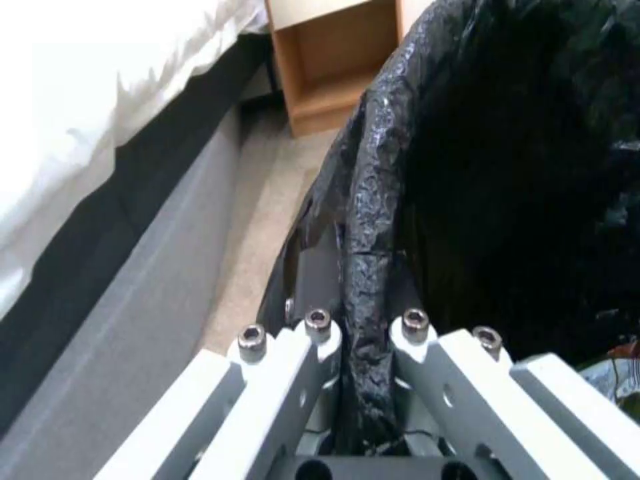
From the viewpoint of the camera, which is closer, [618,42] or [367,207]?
[367,207]

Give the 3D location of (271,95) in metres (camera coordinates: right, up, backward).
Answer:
(-0.225, 0.478, -1.416)

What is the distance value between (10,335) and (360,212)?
0.423m

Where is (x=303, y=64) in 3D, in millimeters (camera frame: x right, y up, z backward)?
(-75, 528, -1288)

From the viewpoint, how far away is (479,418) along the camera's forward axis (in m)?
0.067

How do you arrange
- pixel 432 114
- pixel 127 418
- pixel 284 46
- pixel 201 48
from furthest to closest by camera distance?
pixel 284 46 → pixel 201 48 → pixel 127 418 → pixel 432 114

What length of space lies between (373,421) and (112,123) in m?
0.463

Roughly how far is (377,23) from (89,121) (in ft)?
3.375

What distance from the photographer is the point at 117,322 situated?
44.2 cm

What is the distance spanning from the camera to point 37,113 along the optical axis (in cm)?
33.1

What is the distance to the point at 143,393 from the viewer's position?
487 millimetres

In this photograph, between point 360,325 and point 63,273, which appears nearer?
point 360,325

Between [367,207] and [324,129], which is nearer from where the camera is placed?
[367,207]

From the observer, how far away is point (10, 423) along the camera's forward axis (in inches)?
13.33

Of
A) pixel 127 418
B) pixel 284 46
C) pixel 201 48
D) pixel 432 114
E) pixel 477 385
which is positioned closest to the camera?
pixel 477 385

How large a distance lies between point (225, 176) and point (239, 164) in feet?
0.943

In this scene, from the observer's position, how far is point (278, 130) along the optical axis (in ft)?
4.054

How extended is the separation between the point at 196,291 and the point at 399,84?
592mm

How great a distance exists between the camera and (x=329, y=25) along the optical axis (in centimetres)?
121.4

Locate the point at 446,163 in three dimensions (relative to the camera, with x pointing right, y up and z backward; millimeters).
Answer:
(63, 30, -164)

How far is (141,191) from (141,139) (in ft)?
0.214

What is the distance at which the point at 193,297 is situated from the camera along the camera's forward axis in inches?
24.23

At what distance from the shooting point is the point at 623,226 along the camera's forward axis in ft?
0.587
